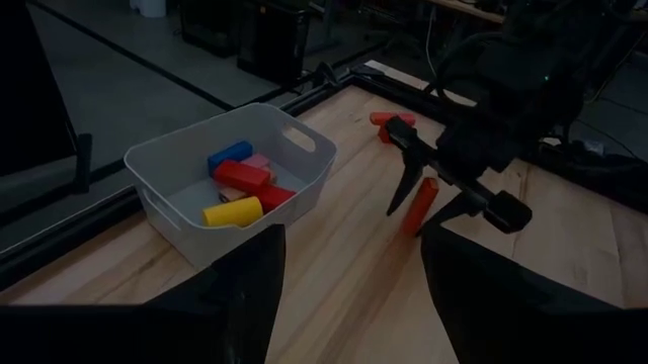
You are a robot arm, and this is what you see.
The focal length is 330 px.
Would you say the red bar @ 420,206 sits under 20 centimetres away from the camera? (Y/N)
N

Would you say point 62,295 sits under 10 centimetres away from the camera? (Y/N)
N

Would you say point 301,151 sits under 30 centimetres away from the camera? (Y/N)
N

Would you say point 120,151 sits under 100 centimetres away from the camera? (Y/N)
N

